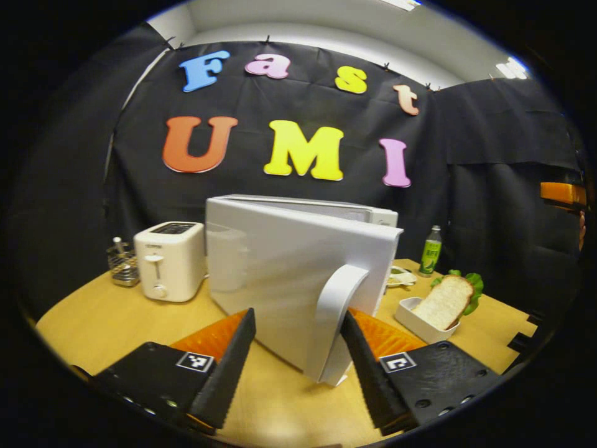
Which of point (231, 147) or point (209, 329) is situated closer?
point (209, 329)

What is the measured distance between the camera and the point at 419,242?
893 mm

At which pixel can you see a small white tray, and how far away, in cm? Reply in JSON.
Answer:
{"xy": [410, 318], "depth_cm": 30.3}

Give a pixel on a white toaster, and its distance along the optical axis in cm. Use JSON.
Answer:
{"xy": [170, 261], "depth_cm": 31.1}

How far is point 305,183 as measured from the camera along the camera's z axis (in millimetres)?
817

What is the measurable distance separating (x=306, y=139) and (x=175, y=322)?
0.848 metres

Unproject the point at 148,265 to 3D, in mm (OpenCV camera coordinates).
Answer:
(-283, 86, 291)

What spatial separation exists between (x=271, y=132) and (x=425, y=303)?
2.771 feet

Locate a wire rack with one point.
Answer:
(123, 264)

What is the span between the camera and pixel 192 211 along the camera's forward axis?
0.695 meters

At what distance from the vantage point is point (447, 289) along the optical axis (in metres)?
0.299

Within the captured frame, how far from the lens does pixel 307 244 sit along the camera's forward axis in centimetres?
16.2

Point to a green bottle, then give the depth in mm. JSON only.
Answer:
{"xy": [431, 249], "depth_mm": 556}

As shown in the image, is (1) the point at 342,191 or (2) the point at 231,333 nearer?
(2) the point at 231,333

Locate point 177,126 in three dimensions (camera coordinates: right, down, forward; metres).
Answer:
(-0.507, -0.463, 0.624)

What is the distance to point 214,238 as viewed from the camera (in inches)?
11.35

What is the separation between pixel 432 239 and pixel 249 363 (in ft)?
2.134

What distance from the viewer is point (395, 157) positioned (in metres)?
0.851

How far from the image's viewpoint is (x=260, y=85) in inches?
27.54

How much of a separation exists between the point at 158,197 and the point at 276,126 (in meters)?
0.587

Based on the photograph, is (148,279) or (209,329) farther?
(148,279)
